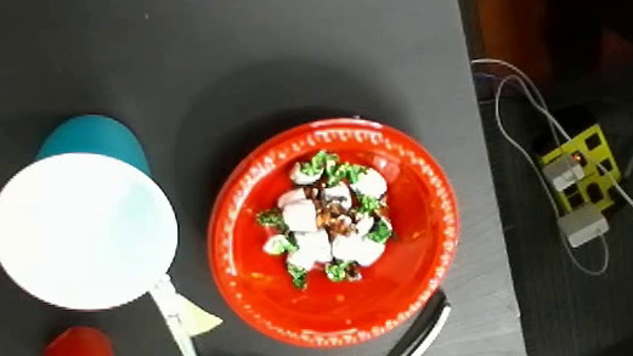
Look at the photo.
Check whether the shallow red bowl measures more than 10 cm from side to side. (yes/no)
Yes.
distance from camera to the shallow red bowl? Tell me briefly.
Looks like 68.9 cm.
